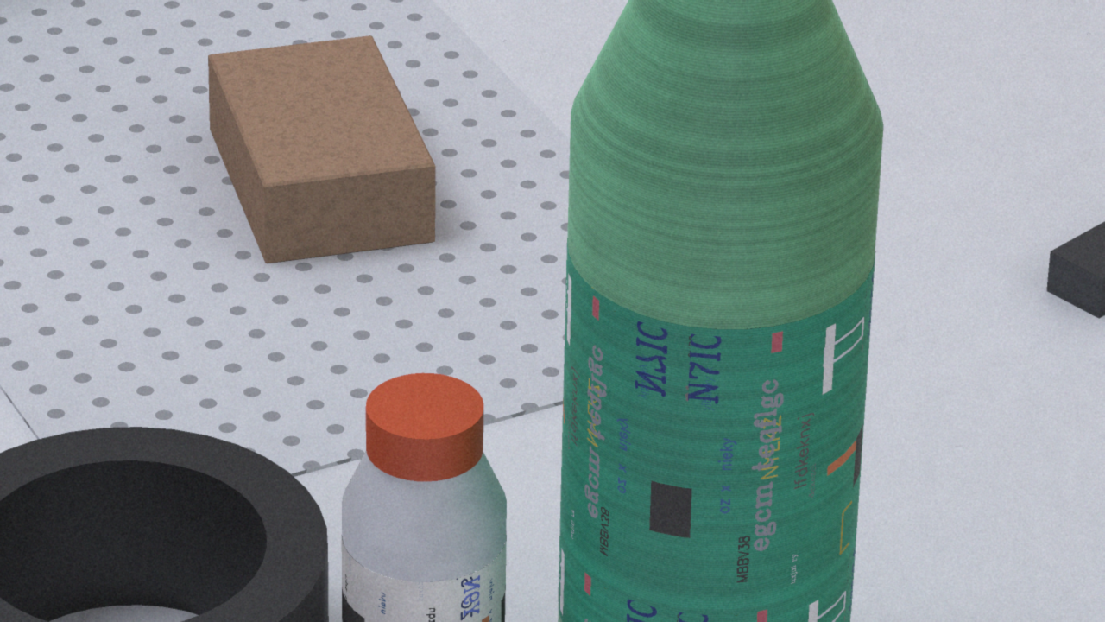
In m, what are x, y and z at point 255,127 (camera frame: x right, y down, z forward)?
(-0.091, -0.056, 1.433)

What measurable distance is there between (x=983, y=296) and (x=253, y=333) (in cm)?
22.1

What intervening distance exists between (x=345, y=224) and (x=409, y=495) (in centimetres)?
25.0

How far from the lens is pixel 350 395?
136.1 cm

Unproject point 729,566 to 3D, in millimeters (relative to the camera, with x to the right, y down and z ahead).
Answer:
(44, 63, 1160)

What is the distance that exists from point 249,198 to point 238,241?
14mm

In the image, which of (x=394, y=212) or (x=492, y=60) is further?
(x=492, y=60)

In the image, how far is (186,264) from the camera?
4.656 feet

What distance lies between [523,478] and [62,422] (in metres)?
0.135

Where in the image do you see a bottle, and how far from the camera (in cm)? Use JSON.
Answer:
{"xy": [424, 510], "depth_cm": 118.2}

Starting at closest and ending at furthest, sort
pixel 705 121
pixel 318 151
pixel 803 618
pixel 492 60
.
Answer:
pixel 705 121
pixel 803 618
pixel 318 151
pixel 492 60

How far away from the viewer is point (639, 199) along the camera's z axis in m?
1.110

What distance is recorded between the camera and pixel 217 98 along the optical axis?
1463 mm

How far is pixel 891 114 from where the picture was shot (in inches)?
59.29

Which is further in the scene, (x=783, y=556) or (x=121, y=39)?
(x=121, y=39)

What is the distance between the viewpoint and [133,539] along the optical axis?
49.75 inches

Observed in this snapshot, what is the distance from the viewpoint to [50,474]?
4.081 feet

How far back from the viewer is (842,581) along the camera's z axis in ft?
3.898
